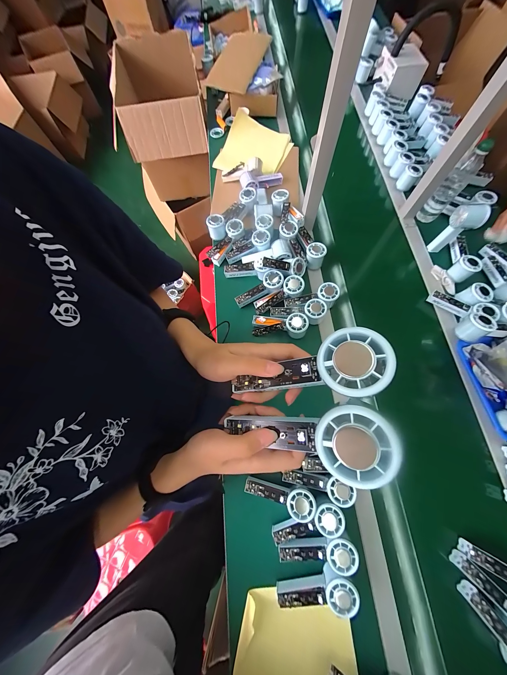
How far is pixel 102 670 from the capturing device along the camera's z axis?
350mm

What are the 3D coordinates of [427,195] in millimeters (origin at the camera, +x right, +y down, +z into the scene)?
(531, -436, 660)

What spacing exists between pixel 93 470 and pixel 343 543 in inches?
18.95

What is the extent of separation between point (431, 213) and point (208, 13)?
1513 millimetres

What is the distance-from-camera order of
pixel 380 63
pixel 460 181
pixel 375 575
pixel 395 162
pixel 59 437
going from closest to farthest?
pixel 59 437
pixel 375 575
pixel 460 181
pixel 395 162
pixel 380 63

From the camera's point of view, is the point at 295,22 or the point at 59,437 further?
the point at 295,22

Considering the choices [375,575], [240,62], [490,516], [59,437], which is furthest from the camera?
[240,62]

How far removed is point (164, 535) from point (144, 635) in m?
0.332

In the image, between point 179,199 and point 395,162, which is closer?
point 395,162

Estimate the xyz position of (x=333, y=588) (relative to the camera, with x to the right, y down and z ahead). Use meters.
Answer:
(0.149, 0.465, 0.399)

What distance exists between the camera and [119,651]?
372 mm

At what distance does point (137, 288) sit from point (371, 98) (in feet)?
4.083

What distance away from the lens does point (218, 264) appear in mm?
691

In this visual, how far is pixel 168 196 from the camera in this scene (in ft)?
3.900

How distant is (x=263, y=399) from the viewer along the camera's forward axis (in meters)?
0.241

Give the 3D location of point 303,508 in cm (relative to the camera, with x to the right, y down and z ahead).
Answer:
(10.1, 34.9, 44.0)

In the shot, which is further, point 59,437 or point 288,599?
point 288,599

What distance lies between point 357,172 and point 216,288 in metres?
0.909

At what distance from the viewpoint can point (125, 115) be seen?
2.776 feet

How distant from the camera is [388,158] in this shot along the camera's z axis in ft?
2.567

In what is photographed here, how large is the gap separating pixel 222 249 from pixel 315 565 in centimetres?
82.3

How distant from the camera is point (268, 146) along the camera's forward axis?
888 mm

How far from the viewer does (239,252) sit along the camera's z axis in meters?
0.671
